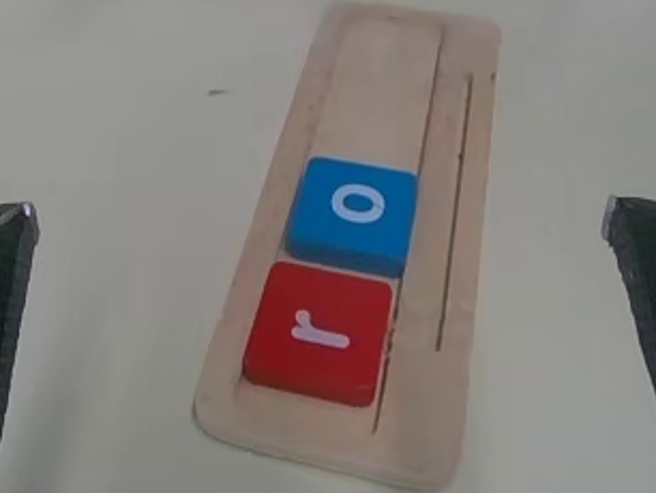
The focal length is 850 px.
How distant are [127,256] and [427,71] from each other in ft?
0.359

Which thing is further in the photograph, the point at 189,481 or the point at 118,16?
the point at 118,16

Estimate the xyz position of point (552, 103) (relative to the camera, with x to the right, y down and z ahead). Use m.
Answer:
(0.066, -0.043, 0.253)

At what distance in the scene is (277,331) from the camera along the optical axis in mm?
190

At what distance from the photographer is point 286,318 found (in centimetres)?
19.2

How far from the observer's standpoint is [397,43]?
10.44 inches

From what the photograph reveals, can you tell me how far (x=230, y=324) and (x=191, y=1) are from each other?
129 mm

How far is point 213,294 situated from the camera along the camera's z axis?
0.204 m

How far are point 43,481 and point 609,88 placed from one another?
0.192 m

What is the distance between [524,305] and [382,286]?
0.116 feet

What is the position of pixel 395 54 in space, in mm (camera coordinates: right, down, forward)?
(21, -60, 262)

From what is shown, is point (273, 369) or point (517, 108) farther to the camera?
point (517, 108)

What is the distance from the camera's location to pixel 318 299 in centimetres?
19.6

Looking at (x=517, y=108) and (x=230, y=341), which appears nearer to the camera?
(x=230, y=341)

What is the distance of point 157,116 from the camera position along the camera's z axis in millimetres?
239

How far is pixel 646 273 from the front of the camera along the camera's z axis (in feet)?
0.325

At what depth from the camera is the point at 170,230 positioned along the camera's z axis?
0.215 metres

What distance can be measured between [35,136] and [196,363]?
0.088m

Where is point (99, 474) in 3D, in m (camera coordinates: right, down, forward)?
(-0.047, 0.047, 0.175)

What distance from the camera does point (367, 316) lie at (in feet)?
0.636

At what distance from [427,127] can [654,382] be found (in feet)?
0.499
